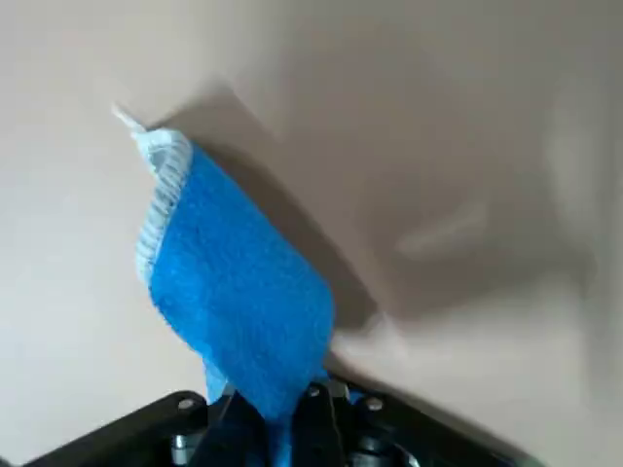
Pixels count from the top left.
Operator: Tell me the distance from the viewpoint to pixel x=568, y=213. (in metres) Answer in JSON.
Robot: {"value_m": 0.096}
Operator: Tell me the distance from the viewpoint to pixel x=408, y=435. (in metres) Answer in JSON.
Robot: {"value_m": 0.090}
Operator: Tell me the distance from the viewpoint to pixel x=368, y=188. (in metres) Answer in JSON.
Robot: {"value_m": 0.108}
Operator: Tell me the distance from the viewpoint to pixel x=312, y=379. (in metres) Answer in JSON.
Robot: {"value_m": 0.118}
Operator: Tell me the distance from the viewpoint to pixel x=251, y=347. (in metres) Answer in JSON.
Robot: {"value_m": 0.106}
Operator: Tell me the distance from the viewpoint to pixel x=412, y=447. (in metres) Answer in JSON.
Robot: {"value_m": 0.087}
